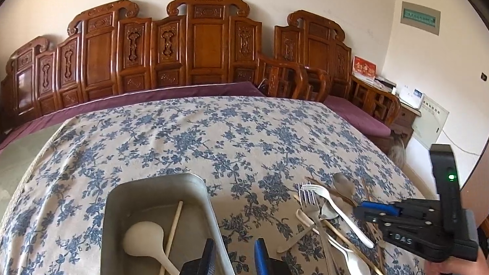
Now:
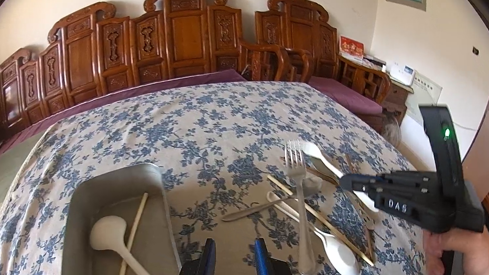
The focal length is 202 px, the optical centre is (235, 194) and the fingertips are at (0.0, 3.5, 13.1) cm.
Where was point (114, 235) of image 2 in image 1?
[152, 242]
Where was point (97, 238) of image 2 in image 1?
[132, 244]
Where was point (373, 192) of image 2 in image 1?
[382, 224]
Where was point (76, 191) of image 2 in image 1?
[109, 194]
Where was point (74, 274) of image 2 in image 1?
out of view
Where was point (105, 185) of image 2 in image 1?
[142, 190]
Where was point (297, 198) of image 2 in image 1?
[320, 217]
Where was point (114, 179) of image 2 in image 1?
[152, 186]
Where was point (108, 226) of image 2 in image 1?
[145, 233]
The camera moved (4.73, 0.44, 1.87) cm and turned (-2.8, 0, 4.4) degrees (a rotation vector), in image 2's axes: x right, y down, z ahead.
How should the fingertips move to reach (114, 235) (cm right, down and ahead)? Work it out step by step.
Match in image 1: (152, 242)
Lens distortion: too large to triangulate
Depth by eye ≈ 19.6 cm
Right of the camera ≈ -13.7 cm
Down from the camera ≈ 4.6 cm
Offset = (right, down, depth) − fingertips = (-13.7, 4.6, 19.6) − (0.0, 3.5, 13.1) = (-13.7, 1.1, 6.5) cm
If I closed now, would that point be between the fingertips? no
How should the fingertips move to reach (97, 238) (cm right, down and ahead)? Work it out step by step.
Match in image 1: (132, 244)
Lens distortion: too large to triangulate
Depth by eye ≈ 19.0 cm
Right of the camera ≈ -16.0 cm
Down from the camera ≈ 5.1 cm
Offset = (right, down, depth) − fingertips = (-16.0, 5.1, 19.0) − (0.0, 3.5, 13.1) = (-16.0, 1.6, 5.9) cm
If I closed now, would that point be between the fingertips? no
